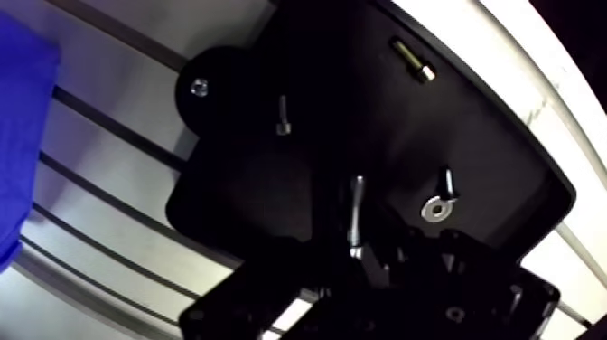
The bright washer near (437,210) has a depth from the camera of eighteen centimetres.
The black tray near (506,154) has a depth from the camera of sixteen centimetres.
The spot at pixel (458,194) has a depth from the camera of seventeen centimetres.
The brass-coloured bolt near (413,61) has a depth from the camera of thirteen centimetres.
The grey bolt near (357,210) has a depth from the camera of seventeen centimetres.
